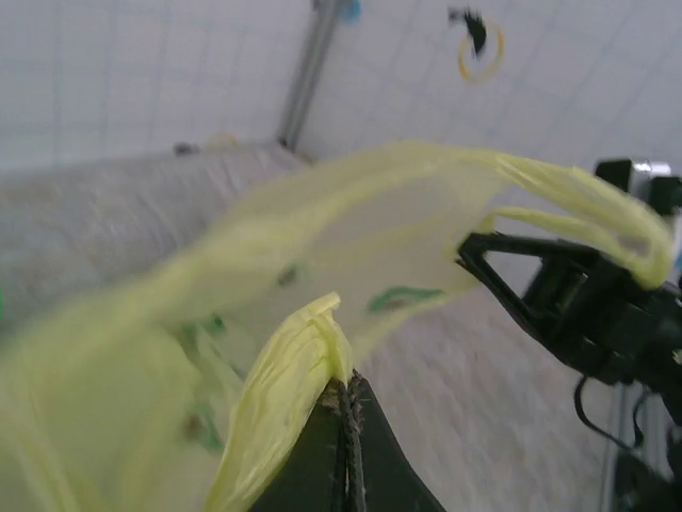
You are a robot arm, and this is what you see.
Measured from the camera, the farther of point (457, 379) and point (274, 134) is point (274, 134).
The scene depth at point (607, 146) is 59 cm.
Point (670, 331) and point (504, 49) sit about 54 cm from each other.
Straight-line distance, point (118, 255) to point (417, 76): 55 cm.
In the real scene, point (274, 134) and point (457, 379) are separated by 63 cm, point to point.
Seen from the camera, point (417, 76) lies at a depth of 72 cm.
From the lens, point (670, 331) is about 24 cm away.
Comparing how far point (118, 255) and point (504, 49) are from the camera, the nearer is point (118, 255).
